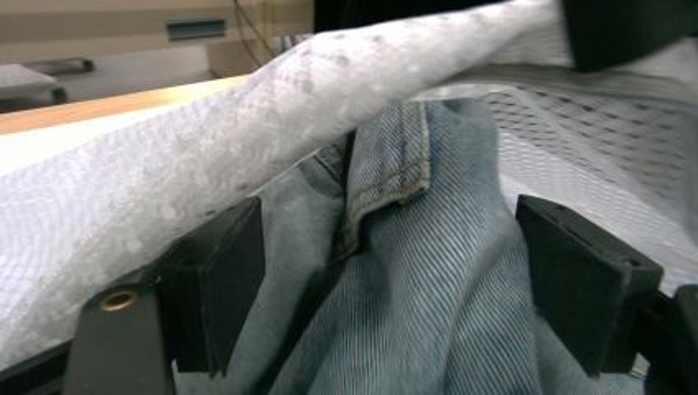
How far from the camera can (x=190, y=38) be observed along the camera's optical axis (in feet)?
4.206

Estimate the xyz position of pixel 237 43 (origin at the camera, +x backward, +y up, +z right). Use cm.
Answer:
(-152.6, 66.1, -47.9)

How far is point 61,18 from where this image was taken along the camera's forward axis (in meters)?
1.041

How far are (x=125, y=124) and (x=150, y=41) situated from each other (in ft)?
3.707

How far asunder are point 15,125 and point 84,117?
5.2 centimetres

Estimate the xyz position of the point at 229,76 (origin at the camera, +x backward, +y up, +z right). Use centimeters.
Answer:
(-172.2, 58.6, -57.9)

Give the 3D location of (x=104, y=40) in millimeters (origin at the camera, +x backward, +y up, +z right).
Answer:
(-1131, 503, -783)

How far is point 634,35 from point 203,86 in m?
0.430

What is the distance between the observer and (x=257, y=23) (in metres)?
1.394

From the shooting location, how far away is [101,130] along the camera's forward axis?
0.292m

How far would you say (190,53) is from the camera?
197.8 centimetres

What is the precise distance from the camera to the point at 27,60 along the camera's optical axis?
1.045 m

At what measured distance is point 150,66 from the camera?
1.797m

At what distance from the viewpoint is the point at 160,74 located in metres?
1.737

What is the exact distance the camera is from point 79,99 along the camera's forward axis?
1474 millimetres

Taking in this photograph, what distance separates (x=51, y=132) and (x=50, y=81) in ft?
4.950
